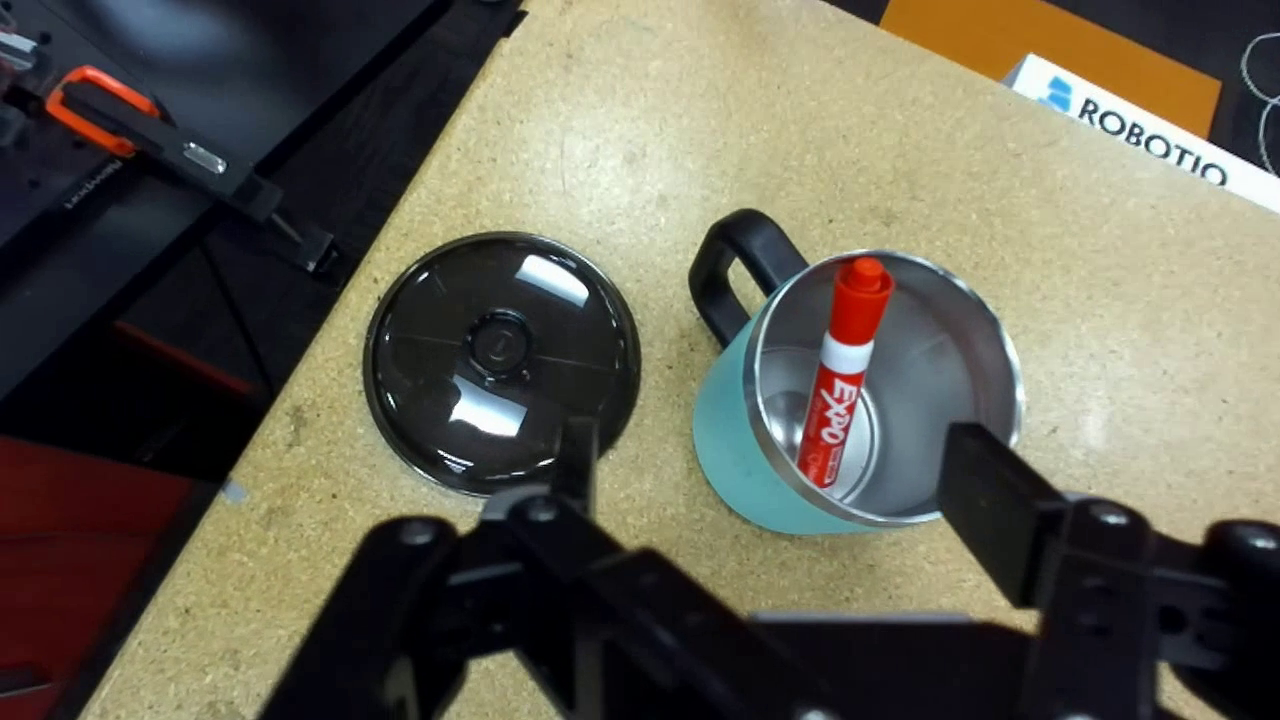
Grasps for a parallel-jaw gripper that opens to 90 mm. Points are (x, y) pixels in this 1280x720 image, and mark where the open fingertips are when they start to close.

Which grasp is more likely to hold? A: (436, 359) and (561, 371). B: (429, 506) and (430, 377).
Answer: A

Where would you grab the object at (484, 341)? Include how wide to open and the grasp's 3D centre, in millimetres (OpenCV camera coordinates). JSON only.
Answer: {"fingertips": [[440, 365], [558, 336]], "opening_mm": 52, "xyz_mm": [-60, -5, 317]}

